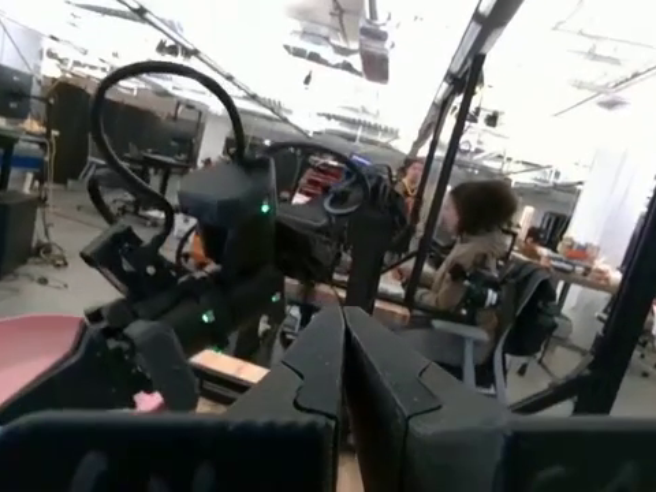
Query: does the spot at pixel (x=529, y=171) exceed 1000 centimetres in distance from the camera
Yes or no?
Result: no
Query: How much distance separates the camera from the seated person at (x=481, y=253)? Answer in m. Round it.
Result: 1.87
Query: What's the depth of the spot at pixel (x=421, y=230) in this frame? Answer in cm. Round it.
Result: 203
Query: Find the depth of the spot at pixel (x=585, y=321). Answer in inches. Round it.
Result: 171
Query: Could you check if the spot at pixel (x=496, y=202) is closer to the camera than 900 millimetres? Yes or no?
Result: no
